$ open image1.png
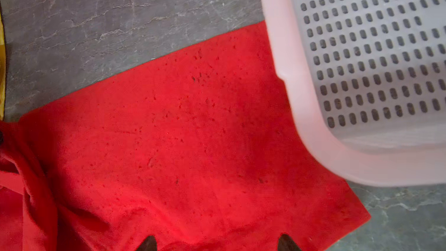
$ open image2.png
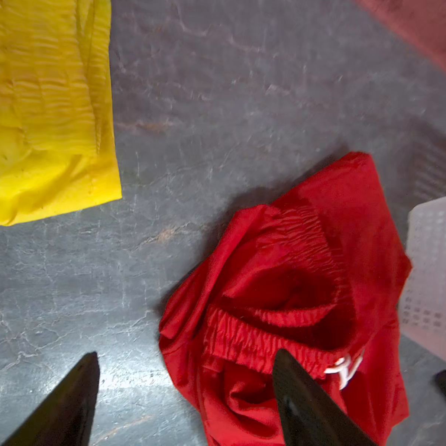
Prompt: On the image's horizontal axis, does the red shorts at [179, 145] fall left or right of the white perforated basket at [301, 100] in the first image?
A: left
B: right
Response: A

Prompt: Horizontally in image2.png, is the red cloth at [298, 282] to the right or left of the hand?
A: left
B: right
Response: B

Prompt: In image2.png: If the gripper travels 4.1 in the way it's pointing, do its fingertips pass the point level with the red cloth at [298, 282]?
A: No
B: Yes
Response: A

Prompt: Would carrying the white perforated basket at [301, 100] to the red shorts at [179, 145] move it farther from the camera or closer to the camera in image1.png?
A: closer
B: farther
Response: B

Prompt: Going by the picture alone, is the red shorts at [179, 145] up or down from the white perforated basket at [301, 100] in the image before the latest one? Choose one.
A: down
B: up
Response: A

